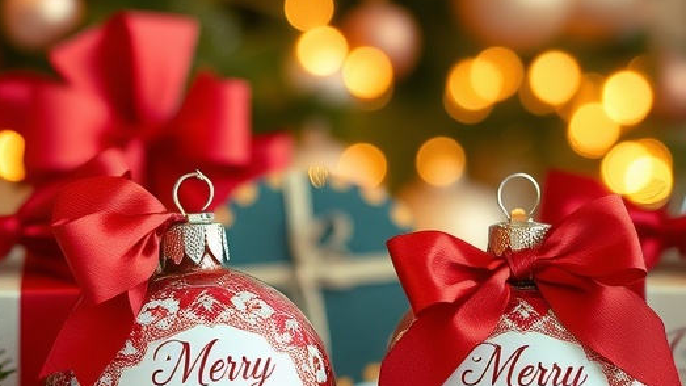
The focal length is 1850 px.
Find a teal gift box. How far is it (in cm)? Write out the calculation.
Location: (324, 259)
Endpoints: (262, 179), (386, 348)
Apparent span = sqrt((386 - 262)**2 + (348 - 179)**2) = 210 px
Real span ~ 7.2 cm
Depth = focal length * real span / apparent span = 1850 * 7.2 / 210 = 63.4 cm
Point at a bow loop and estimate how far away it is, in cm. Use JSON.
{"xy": [105, 265], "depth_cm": 49.6}
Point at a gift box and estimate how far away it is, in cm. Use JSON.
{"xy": [26, 349], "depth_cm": 56.3}
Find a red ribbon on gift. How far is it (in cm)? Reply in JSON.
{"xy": [135, 109], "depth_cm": 60.8}
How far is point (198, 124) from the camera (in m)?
0.600
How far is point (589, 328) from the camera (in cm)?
49.8
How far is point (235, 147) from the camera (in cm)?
60.4
